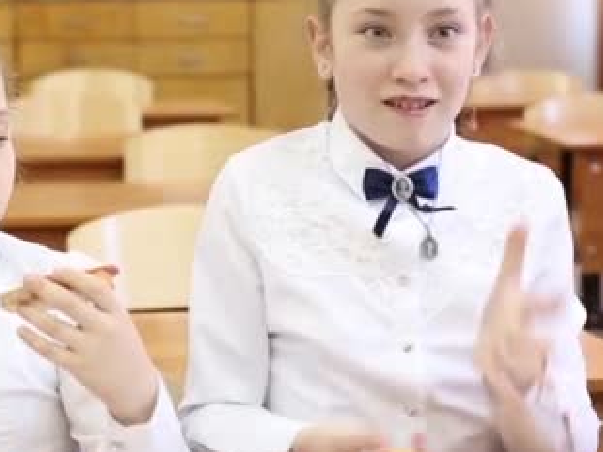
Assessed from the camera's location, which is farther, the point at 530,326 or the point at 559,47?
the point at 559,47

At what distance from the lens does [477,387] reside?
173 cm

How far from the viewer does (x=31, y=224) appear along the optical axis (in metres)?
3.44

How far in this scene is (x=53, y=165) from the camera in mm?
4477

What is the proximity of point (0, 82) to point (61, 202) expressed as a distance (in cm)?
212

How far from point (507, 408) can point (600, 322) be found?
4.14 meters

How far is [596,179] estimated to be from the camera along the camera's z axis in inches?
192

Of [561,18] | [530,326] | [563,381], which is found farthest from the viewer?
[561,18]

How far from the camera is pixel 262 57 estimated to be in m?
7.18

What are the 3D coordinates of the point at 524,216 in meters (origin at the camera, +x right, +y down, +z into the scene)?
(0.25, -0.01, 1.75)

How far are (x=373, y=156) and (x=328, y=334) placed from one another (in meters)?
0.21

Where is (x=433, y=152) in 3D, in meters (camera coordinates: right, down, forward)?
(0.15, -0.08, 1.73)

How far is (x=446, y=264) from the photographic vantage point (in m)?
1.72

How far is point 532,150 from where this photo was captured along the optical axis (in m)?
5.90

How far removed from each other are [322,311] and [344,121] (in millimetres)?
216

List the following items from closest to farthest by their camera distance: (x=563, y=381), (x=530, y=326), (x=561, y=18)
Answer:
(x=530, y=326)
(x=563, y=381)
(x=561, y=18)

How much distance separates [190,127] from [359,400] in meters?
2.66

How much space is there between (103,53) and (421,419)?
18.3ft

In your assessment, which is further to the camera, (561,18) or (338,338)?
(561,18)

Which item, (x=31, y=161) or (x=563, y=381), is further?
(x=31, y=161)

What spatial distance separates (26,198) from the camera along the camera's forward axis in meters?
3.69

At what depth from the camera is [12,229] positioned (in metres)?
3.45

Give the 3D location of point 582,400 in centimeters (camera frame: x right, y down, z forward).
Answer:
(29, 18, 165)
